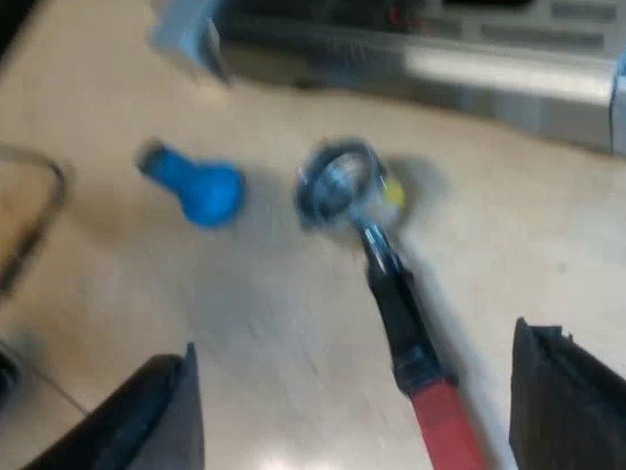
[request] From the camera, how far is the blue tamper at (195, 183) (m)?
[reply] 0.47 m.
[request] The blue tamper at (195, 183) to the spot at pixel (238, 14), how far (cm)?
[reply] 12 cm.
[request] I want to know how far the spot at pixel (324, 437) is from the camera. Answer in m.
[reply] 0.38 m.
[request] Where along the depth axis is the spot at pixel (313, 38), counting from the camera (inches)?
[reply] 17 in.
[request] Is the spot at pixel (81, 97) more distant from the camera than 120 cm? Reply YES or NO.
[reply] NO.
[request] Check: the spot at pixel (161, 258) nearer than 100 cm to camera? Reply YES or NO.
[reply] YES.
